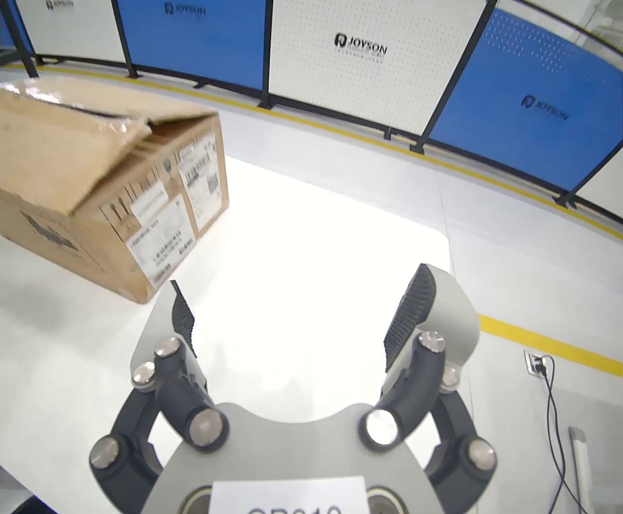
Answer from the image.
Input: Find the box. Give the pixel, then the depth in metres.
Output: (97, 194), 0.20 m
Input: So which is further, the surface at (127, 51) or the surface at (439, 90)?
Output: surface at (127, 51)
